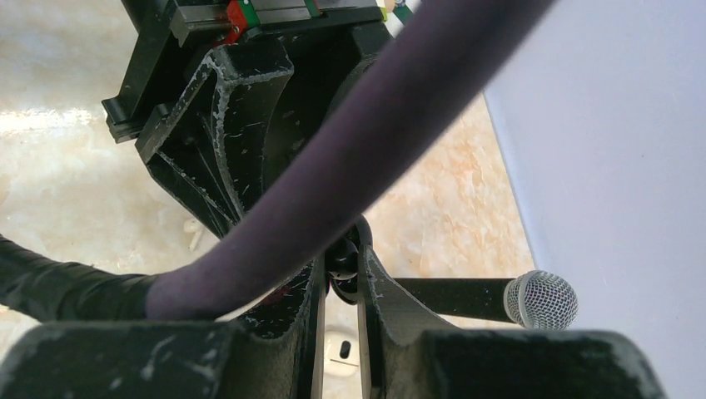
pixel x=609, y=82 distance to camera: 51.2 cm.
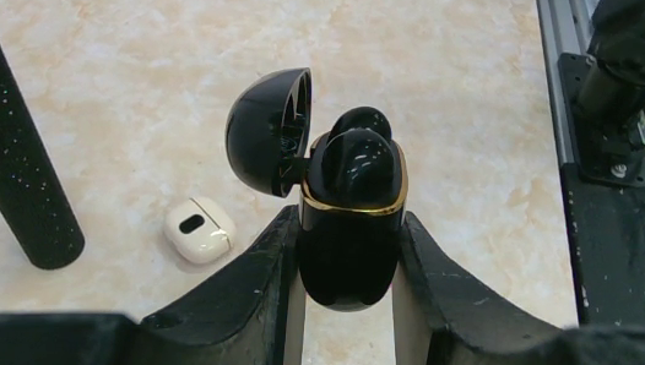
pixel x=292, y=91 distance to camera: 10.7 cm.
